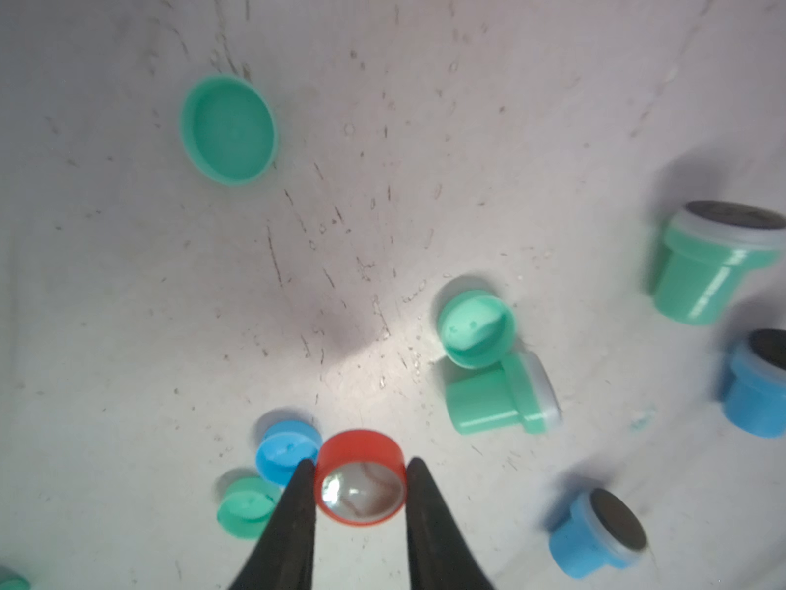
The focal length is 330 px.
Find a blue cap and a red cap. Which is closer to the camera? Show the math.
Blue cap: at (291, 443), depth: about 13.5 cm
Red cap: at (359, 465), depth: about 8.7 cm
Compare the depths: 8.7 < 13.5
Answer: red cap
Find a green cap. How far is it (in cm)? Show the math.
Location: (251, 496)
Edges: (233, 535), (260, 477)
Size in pixels = sqrt((260 - 233)^2 + (535 - 477)^2) = 64 px
Physical size: about 2.9 cm
Distance from the camera = focal length * physical size / size in pixels = 330 * 2.9 / 64 = 15.0 cm
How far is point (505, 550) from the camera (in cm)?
16.7
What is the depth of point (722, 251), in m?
0.10
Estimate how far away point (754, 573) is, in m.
0.18
